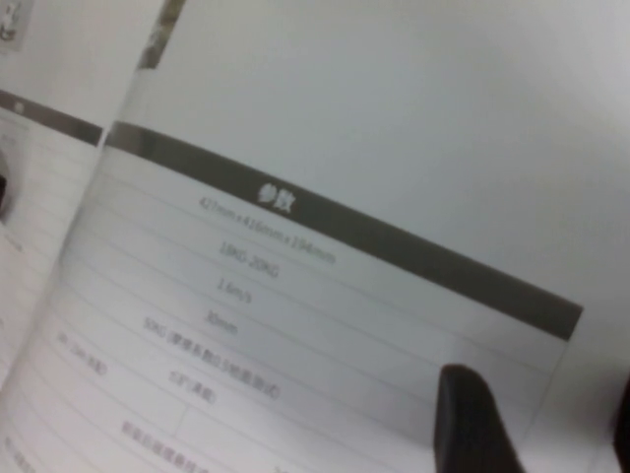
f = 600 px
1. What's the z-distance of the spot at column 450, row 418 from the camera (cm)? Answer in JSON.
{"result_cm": 9}
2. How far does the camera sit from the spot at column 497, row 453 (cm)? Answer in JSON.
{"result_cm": 8}
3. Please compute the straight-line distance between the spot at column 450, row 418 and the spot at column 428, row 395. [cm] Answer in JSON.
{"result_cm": 4}
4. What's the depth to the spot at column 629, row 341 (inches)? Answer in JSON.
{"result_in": 5}
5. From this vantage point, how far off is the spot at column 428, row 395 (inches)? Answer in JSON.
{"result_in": 5}
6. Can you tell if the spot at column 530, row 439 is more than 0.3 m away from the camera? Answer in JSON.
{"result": false}
